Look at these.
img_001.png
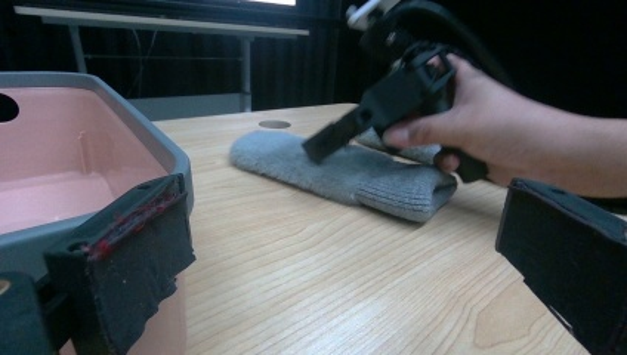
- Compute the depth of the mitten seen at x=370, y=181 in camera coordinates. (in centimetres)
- approximately 26.9 centimetres
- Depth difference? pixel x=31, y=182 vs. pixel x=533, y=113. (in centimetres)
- approximately 4.7 centimetres
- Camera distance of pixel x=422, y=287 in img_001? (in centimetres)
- approximately 19.2 centimetres
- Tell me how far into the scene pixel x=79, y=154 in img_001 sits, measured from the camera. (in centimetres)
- approximately 28.9 centimetres
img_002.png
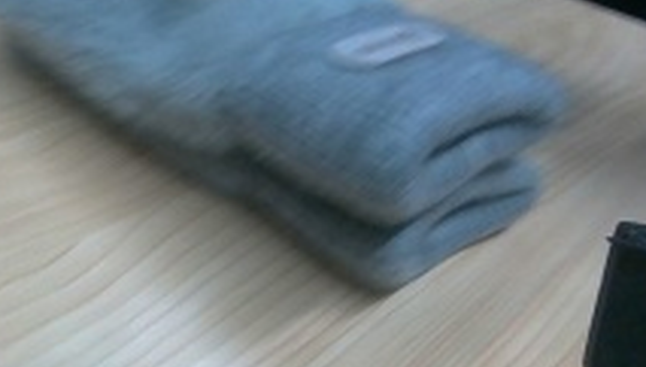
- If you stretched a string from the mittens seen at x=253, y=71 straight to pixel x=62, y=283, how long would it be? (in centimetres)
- approximately 8.3 centimetres
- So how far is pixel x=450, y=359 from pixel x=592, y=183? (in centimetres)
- approximately 12.3 centimetres
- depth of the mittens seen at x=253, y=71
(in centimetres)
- approximately 19.5 centimetres
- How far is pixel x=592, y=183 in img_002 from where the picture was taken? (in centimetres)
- approximately 27.4 centimetres
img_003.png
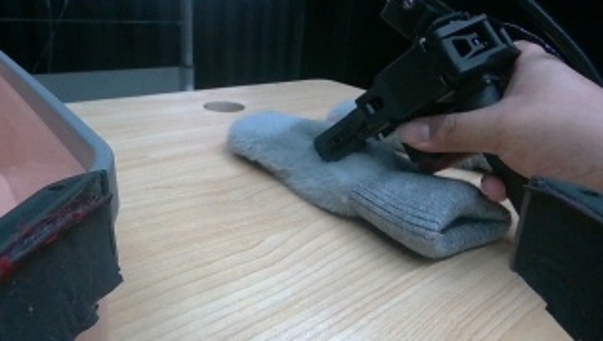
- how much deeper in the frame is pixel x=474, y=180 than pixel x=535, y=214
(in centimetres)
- approximately 27.6 centimetres
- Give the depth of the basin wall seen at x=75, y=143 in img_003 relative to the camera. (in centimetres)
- approximately 13.7 centimetres
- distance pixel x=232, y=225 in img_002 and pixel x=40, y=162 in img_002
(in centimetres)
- approximately 7.2 centimetres
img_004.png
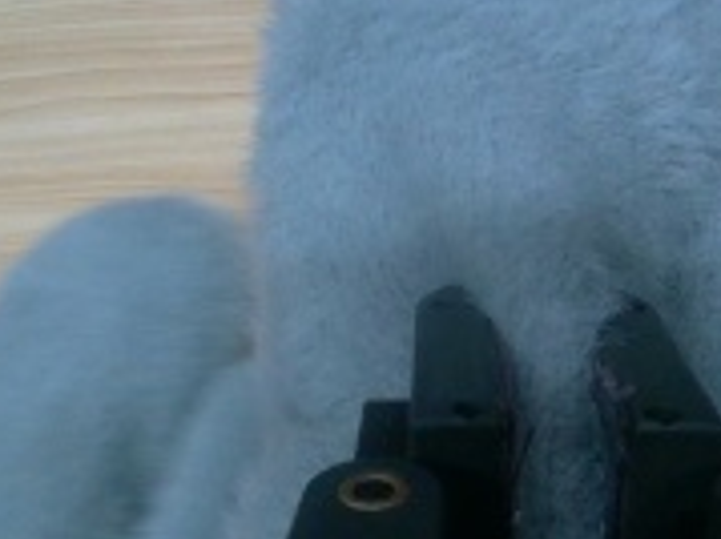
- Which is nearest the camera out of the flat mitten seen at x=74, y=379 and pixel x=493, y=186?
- pixel x=493, y=186
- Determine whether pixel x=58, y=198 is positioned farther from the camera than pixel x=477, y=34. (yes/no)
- yes
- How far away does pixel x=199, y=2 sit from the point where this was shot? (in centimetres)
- approximately 34.6 centimetres
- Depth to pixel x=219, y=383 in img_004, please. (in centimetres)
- approximately 22.1 centimetres
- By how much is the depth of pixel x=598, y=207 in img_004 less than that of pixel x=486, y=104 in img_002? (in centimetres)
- 8.8 centimetres
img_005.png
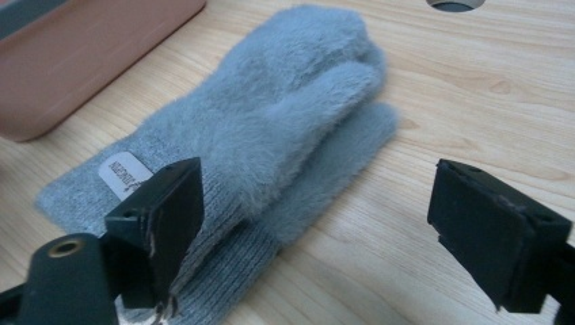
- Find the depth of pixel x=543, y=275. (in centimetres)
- approximately 6.4 centimetres
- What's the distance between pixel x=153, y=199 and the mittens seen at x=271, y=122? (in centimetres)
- approximately 9.6 centimetres
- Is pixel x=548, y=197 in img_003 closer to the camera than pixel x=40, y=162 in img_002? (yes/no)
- yes
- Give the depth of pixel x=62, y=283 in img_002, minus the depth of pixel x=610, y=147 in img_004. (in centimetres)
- 7.8 centimetres
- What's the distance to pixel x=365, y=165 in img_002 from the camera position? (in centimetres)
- approximately 17.0 centimetres
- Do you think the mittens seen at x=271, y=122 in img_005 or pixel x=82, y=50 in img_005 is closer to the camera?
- the mittens seen at x=271, y=122 in img_005
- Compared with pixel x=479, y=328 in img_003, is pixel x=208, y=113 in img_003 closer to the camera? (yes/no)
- no
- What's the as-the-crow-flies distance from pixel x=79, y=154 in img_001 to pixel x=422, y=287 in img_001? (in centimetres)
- approximately 30.7 centimetres
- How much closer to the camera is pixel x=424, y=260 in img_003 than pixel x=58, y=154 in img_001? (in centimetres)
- 4.2 centimetres
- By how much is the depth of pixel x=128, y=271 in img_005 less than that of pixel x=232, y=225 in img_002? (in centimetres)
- 14.5 centimetres
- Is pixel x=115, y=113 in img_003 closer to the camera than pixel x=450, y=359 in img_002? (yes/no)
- no
